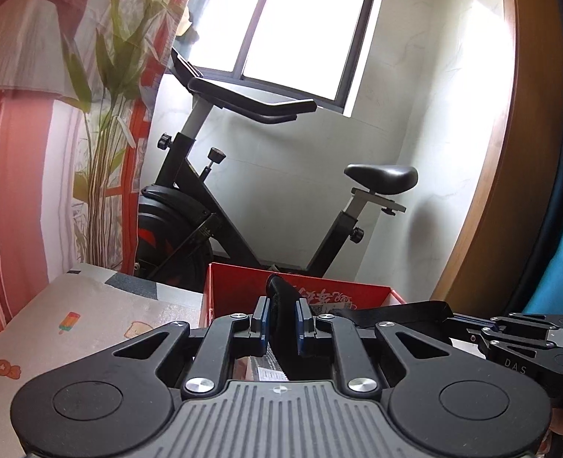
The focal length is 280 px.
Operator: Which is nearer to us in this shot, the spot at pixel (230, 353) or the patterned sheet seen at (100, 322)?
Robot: the spot at pixel (230, 353)
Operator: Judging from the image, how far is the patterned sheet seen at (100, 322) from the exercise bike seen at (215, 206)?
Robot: 56.9cm
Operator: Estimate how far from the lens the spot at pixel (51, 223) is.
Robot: 35.1cm
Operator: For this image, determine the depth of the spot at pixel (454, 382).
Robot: 5.2cm
